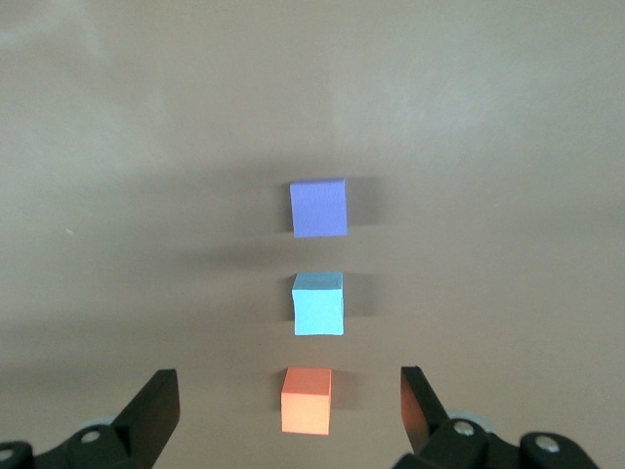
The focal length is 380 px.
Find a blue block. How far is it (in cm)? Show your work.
Pixel: (319, 199)
Edges: (317, 179), (321, 236)
Apparent span = sqrt((321 - 317)**2 + (236 - 179)**2) = 57 px
Physical span ~ 6.2 cm
Distance = focal length * physical span / apparent span = 380 * 6.2 / 57 = 41.3 cm
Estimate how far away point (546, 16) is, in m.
0.40
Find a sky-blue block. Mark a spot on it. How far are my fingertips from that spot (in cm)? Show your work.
Where the fingertips would meet: pixel (290, 373), depth ~ 16.4 cm
Sky-blue block: pixel (317, 290), depth ~ 43.9 cm
Ahead = object depth - fingertip depth = 43.9 - 16.4 = 27.5 cm
Right of the fingertips ~ 1.4 cm
Down from the fingertips ~ 0.4 cm
Total distance = sqrt(ahead**2 + right**2 + down**2) = sqrt(27.5**2 + 1.4**2 + 0.4**2) = 27.5 cm
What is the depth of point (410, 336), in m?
0.51
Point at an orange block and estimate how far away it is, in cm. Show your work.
Pixel: (307, 390)
Edges: (281, 401), (330, 401)
Apparent span = 330 - 281 = 49 px
Physical span ~ 6.3 cm
Distance = focal length * physical span / apparent span = 380 * 6.3 / 49 = 48.9 cm
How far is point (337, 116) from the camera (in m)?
0.44
